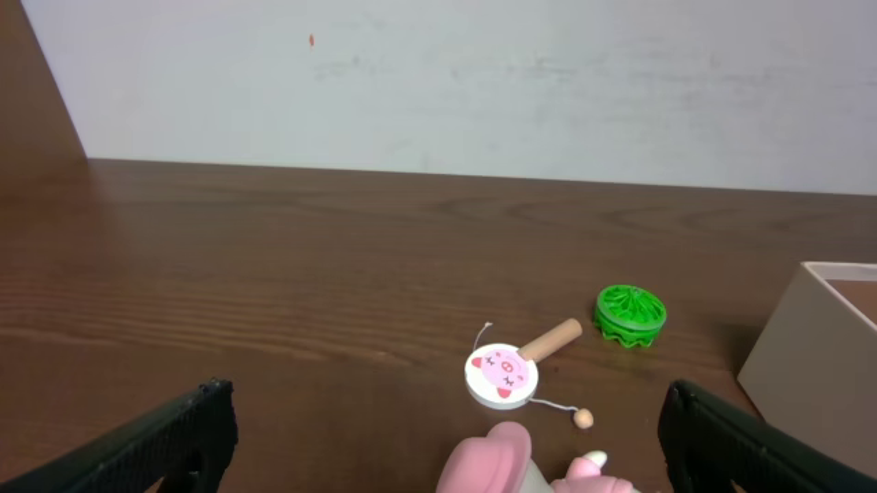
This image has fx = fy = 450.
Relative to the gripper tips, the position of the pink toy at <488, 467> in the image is lower.
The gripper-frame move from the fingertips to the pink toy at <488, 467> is 0.021 m right, 0.106 m down and 0.066 m forward.
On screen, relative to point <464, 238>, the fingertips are lower.
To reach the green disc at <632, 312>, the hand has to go right.
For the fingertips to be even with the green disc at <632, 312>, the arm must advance 0.213 m.
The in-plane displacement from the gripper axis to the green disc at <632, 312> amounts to 0.145 m right and 0.122 m down.
